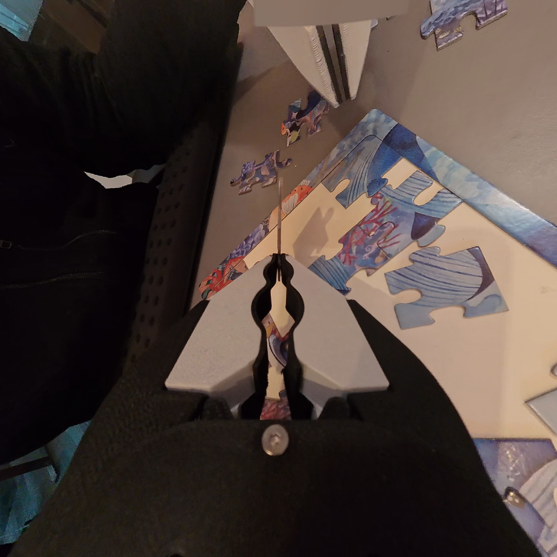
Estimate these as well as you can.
[request] Give me the direct distance from the spot at column 57, row 207 to the spot at column 546, row 182. Measure in mm.
[reply] Estimated: 386 millimetres.
[request] Give me the direct distance from the spot at column 116, row 37 to the spot at column 344, row 334. Measure in mm.
[reply] Estimated: 340 millimetres.
[request] Give me the direct distance from the spot at column 491, row 271 to the spot at column 437, row 77. Measure in mm.
[reply] Estimated: 131 millimetres.
[request] depth from camera for the spot at column 233, row 93
Measure in mm.
[reply] Approximately 287 millimetres.
[request] If I'm looking through this camera, how far away is the spot at column 57, row 207? Measure in mm.
[reply] About 247 millimetres from the camera.
